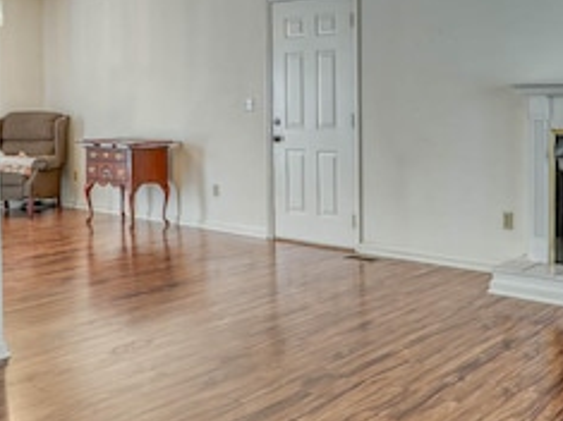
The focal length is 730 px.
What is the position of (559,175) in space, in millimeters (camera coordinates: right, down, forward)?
(1664, -200, 4141)

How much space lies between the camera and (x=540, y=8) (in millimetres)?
4227

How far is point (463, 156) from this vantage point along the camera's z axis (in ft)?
15.6

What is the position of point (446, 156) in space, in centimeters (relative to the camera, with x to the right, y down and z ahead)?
(114, -37, 487)

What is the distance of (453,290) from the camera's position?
170 inches

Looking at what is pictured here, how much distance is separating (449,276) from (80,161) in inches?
192

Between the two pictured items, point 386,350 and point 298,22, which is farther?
point 298,22

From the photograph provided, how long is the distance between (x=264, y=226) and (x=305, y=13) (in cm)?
180

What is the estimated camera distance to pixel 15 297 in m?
4.66

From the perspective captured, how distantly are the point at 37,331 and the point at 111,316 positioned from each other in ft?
1.15

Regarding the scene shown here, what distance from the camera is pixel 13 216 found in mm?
7908

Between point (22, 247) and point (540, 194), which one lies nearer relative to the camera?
point (540, 194)

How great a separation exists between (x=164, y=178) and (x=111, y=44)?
1600mm

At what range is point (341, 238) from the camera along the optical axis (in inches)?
224

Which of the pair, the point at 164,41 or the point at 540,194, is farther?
the point at 164,41

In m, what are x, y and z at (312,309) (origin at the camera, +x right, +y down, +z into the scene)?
(0.20, 0.52, 4.09)

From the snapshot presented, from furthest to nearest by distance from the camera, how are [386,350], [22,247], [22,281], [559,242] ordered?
[22,247] > [22,281] > [559,242] > [386,350]

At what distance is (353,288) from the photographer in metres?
4.51

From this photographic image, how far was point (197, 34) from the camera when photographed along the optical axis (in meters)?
6.59

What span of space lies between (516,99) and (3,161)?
5.41 metres

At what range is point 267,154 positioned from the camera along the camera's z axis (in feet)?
20.2

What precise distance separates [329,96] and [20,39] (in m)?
4.23

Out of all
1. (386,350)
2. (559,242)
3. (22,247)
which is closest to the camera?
(386,350)
